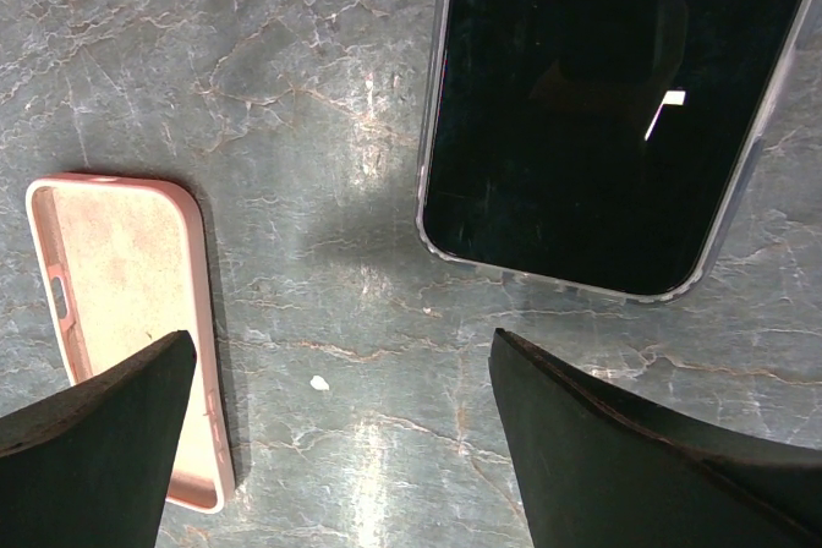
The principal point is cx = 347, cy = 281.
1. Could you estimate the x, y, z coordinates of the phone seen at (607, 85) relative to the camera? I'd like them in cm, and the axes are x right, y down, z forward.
(5.9, -4.5, 12.0)
